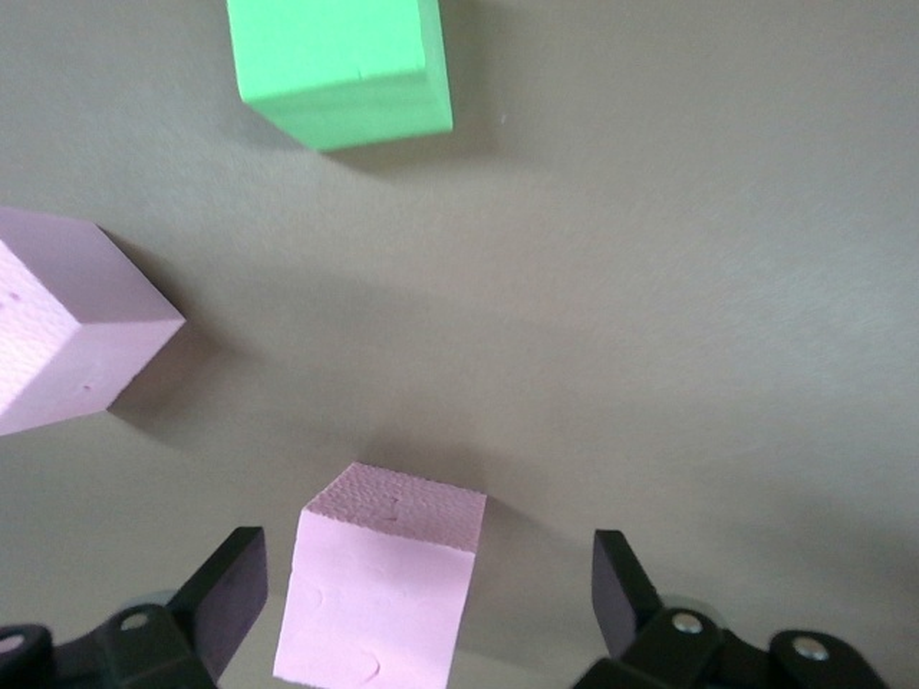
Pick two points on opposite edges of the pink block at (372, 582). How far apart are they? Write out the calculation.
Physical span ≈ 5.9 cm
Opposite edges: (293, 566), (464, 602)
Span in the image = √((464 − 293)² + (602 − 566)²) = 175 px
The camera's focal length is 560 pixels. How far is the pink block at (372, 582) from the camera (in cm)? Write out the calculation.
Distance from the camera = focal length × physical span / span in the image = 560 × 5.9 / 175 = 18.9 cm
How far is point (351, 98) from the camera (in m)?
0.18
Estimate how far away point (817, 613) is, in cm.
22.5
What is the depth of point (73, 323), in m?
0.18
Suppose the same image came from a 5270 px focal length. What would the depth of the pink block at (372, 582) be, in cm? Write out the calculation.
Distance from the camera = focal length × physical span / span in the image = 5270 × 5.9 / 175 = 177.7 cm
